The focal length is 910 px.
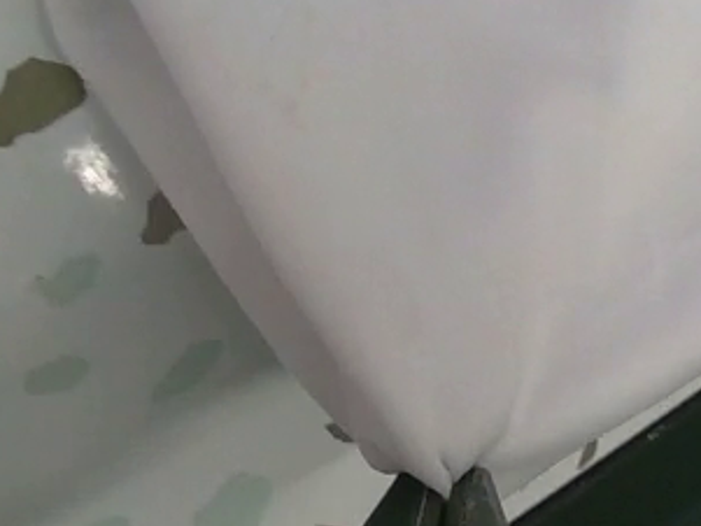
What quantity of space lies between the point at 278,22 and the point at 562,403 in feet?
0.26

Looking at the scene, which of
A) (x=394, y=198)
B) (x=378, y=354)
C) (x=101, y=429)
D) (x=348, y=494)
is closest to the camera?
(x=378, y=354)

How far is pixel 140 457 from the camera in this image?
0.614 ft

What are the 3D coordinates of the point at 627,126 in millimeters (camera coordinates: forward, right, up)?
(175, 55, 27)

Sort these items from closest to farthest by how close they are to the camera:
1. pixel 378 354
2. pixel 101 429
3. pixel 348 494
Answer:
pixel 378 354
pixel 101 429
pixel 348 494

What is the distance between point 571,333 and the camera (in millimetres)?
154

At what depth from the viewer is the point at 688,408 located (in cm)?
25.3

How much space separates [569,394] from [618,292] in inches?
0.99

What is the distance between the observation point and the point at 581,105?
0.571ft

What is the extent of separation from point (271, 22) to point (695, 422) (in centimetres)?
17.3

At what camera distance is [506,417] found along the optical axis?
0.14m

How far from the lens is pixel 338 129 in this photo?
16.0 centimetres

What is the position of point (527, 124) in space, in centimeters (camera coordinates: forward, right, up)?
(17.0, 3.4, 2.6)

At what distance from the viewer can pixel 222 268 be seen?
178mm

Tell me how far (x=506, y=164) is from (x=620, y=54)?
35 mm

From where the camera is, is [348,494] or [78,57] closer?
[78,57]

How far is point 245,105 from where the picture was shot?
0.15m

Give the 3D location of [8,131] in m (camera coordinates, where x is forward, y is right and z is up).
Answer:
(0.163, -0.056, 0.022)

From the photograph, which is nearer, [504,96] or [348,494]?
[504,96]

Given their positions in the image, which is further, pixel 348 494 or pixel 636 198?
pixel 348 494

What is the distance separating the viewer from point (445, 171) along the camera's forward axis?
0.542 ft

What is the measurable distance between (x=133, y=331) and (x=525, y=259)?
0.08 meters

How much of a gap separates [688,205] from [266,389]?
9.5cm
